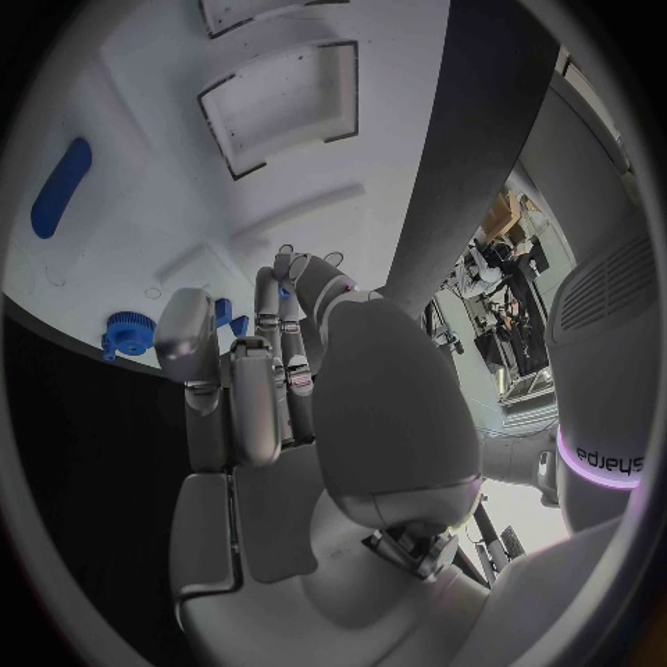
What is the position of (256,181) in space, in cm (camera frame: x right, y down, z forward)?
(-4.6, -7.6, 9.6)

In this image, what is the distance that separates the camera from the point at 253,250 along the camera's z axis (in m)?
0.135

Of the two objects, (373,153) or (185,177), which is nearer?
(185,177)

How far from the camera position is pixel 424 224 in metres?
0.196

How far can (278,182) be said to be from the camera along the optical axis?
104 mm

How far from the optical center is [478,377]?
2636 mm

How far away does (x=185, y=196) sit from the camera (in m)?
0.082

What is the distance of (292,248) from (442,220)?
0.629 ft

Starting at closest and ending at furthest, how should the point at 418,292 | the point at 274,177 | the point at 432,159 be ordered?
1. the point at 274,177
2. the point at 432,159
3. the point at 418,292

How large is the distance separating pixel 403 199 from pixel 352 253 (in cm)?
6.7

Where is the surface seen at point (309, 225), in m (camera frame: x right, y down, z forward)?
(-0.016, -0.067, 0.135)

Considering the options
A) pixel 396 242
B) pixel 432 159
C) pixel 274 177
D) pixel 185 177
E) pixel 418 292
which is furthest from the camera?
pixel 418 292

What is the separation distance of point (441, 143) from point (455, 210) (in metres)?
0.100

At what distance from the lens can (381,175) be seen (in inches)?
4.79

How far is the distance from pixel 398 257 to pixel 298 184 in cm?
17.5

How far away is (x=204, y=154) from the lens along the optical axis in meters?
0.070

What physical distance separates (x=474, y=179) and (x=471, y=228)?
100 millimetres

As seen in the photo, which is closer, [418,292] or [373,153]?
[373,153]

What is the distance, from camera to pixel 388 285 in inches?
11.86

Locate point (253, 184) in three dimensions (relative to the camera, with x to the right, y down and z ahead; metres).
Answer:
(-0.048, -0.075, 0.097)

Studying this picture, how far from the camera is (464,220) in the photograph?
20.4 centimetres

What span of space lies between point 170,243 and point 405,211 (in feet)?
0.672

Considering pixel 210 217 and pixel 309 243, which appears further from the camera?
pixel 309 243
